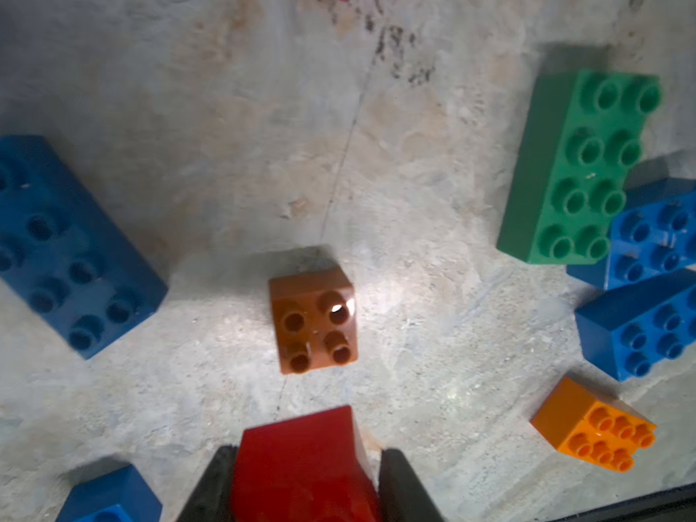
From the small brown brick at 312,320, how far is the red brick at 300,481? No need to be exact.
In the real scene, the small brown brick at 312,320 and the red brick at 300,481 are separated by 5 centimetres, point to point.
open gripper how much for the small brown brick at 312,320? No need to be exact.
The small brown brick at 312,320 has a width of 3 centimetres.
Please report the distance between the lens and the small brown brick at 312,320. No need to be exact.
In camera coordinates, the small brown brick at 312,320 has a depth of 12 centimetres.
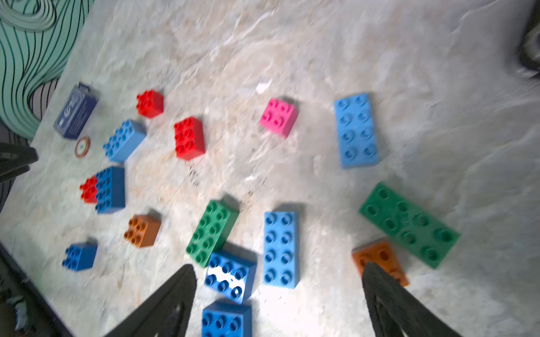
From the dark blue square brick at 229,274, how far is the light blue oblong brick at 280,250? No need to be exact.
In the real scene, the dark blue square brick at 229,274 and the light blue oblong brick at 280,250 are separated by 6 centimetres, point to point.
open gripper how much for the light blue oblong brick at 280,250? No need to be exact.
The light blue oblong brick at 280,250 has a width of 3 centimetres.
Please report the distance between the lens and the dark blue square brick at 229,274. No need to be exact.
In camera coordinates, the dark blue square brick at 229,274 has a depth of 19 centimetres.
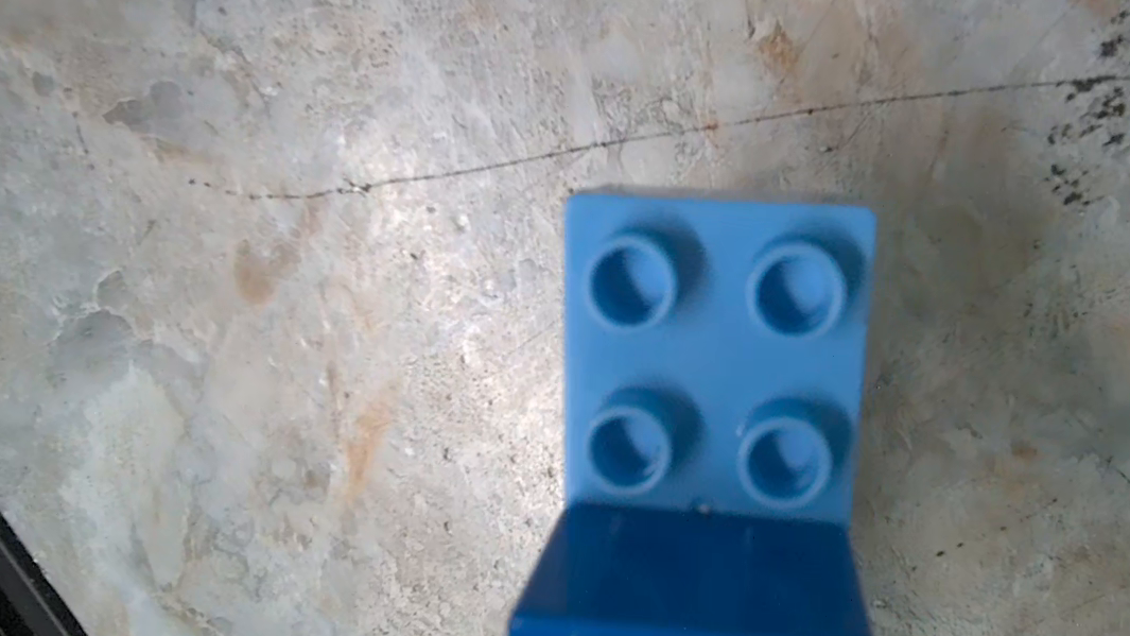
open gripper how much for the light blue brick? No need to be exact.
The light blue brick has a width of 3 centimetres.
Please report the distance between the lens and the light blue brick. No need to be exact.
In camera coordinates, the light blue brick has a depth of 7 centimetres.
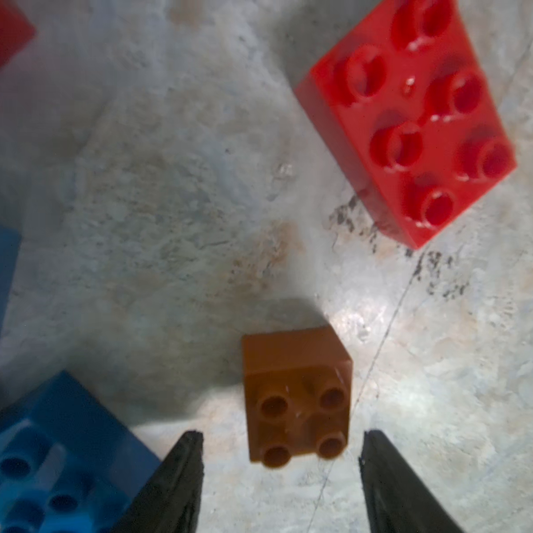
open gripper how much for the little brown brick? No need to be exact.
The little brown brick has a width of 3 centimetres.
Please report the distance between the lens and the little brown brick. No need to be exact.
In camera coordinates, the little brown brick has a depth of 9 centimetres.
